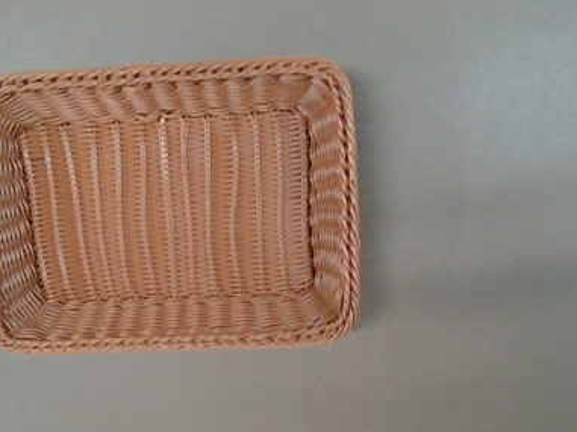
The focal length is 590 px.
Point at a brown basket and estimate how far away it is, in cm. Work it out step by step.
Location: (153, 206)
Endpoints: (150, 67), (164, 345)
Size in pixels = √((164 − 150)² + (345 − 67)²) = 278 px
True size ≈ 24.1 cm
Distance = focal length × true size ÷ size in pixels = 590 × 24.1 ÷ 278 = 51.1 cm
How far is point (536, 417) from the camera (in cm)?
59.4
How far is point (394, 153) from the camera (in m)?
0.55
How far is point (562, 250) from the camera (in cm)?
56.3
